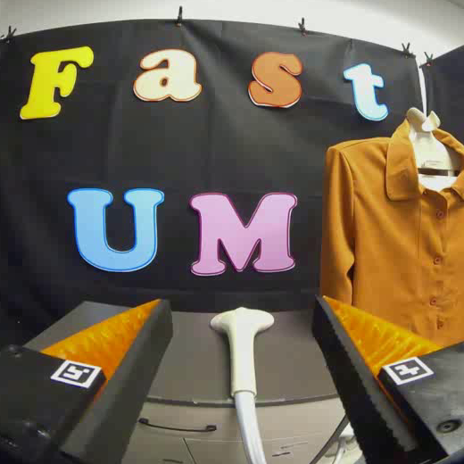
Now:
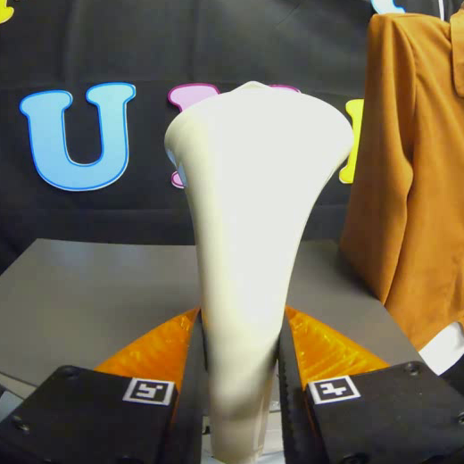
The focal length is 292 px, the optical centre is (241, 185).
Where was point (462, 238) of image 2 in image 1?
[409, 300]
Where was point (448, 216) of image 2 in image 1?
[390, 286]
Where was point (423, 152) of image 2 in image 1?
[360, 244]
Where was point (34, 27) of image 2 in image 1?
[78, 126]
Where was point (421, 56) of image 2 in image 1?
[359, 177]
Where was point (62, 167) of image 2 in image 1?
[100, 251]
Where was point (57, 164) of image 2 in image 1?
[97, 249]
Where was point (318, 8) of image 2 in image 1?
[309, 117]
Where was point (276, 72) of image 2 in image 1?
[276, 181]
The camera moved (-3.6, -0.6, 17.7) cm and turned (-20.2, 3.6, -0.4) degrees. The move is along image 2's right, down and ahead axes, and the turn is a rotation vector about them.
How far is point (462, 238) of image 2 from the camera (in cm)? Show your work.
Same point in image 1: (409, 300)
Lens distortion: too large to triangulate
Depth by eye ≈ 30.1 cm
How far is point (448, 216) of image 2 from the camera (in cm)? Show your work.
Same point in image 1: (390, 286)
Lens distortion: too large to triangulate
Depth by eye ≈ 29.2 cm
